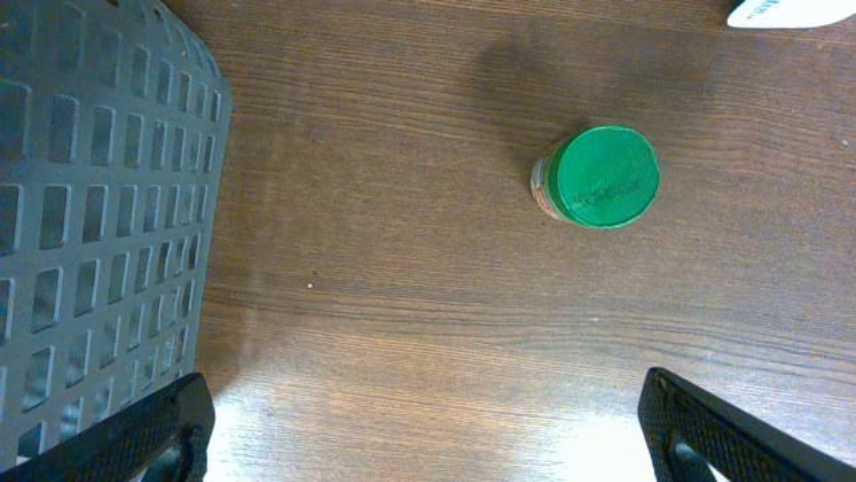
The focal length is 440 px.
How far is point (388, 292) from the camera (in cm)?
37.3
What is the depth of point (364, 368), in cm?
38.0
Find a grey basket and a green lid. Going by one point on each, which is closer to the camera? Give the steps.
Grey basket: at (117, 95), depth ≈ 20.9 cm
Green lid: at (605, 173), depth ≈ 27.7 cm
Compare the depths: 20.9 < 27.7
Closer to the camera: grey basket
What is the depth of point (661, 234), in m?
0.36
